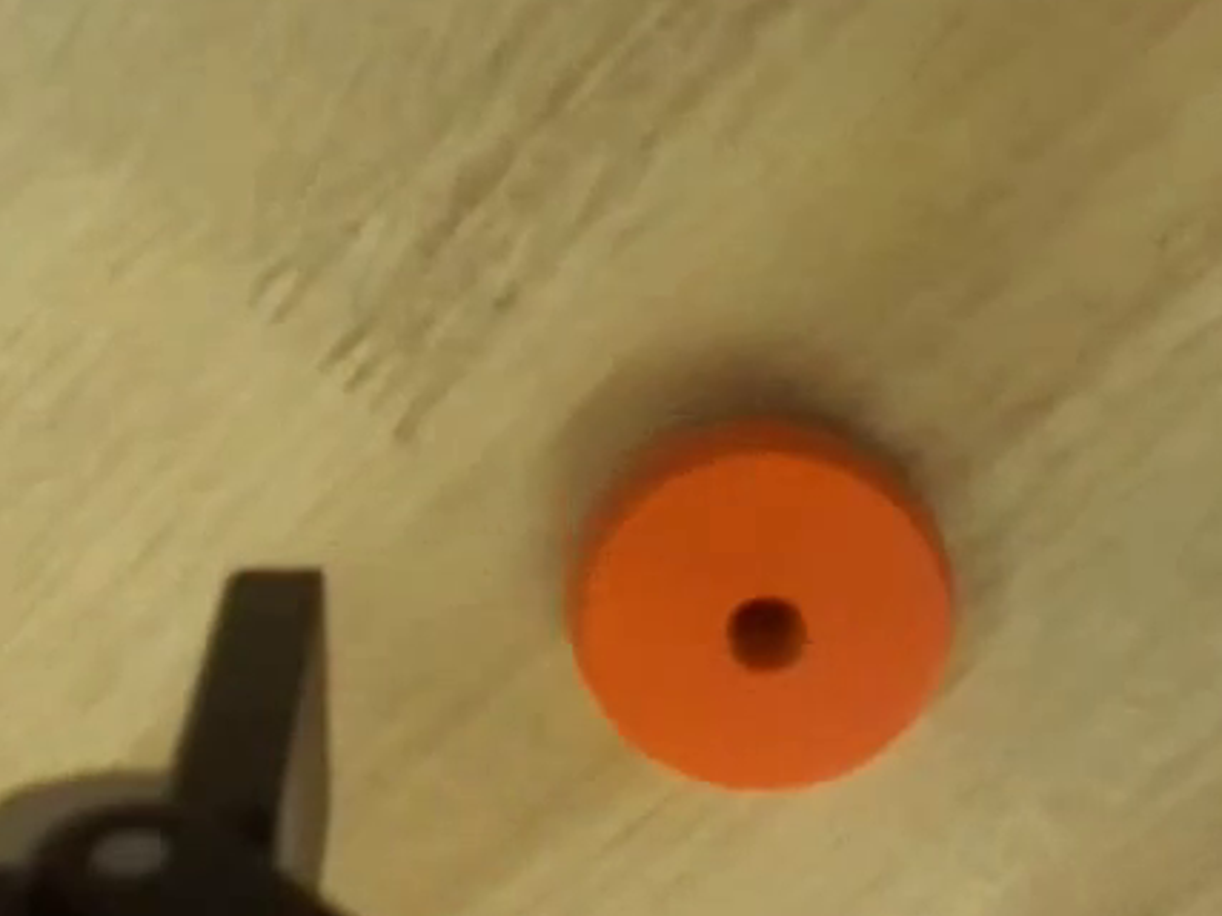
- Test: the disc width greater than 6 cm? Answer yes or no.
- No
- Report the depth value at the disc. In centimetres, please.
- Around 20.0 cm
